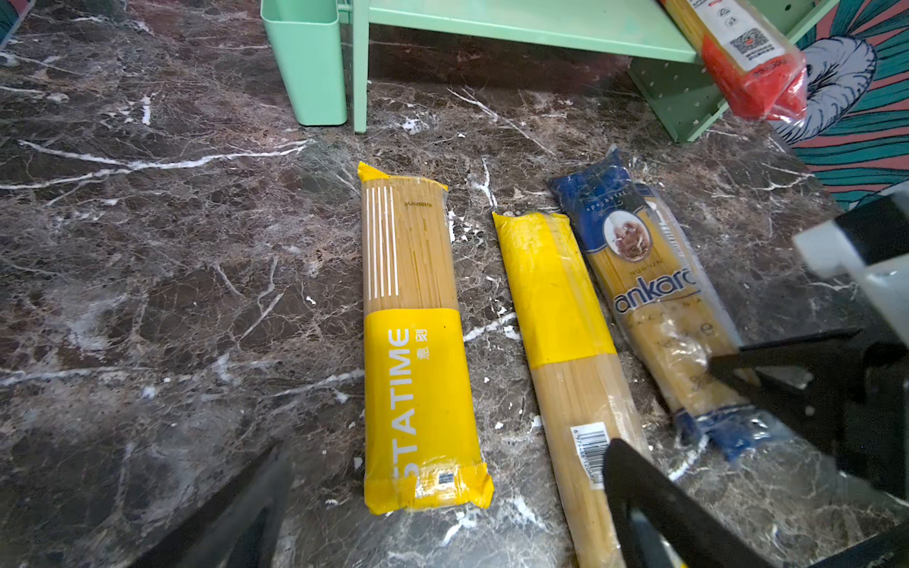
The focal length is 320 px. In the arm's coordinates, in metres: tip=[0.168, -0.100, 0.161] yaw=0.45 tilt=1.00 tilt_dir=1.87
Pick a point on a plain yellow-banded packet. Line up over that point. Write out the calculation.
Plain yellow-banded packet: pixel (424, 460)
Spot straight below the gripper: (396, 464)
Offset right in the image ≈ 0.017 m
Offset up in the image ≈ 0.002 m
Image right, in the arm's axes = (cos(yaw), sin(yaw)) = (cos(0.45), sin(0.45)) = (0.900, 0.435)
Image up, in the arm's axes = (-sin(yaw), cos(yaw)) = (-0.435, 0.900)
Move = offset right × image right + offset up × image up = 0.017 × (0.900, 0.435) + 0.002 × (-0.435, 0.900) = (0.014, 0.009) m
New position = tip + move = (0.168, -0.100) + (0.014, 0.009) = (0.182, -0.091) m
Length of the move = √(0.014² + 0.009²) = 0.017 m
Lined up before the move (within 0.02 m)? 0.017 < 0.02, so yes
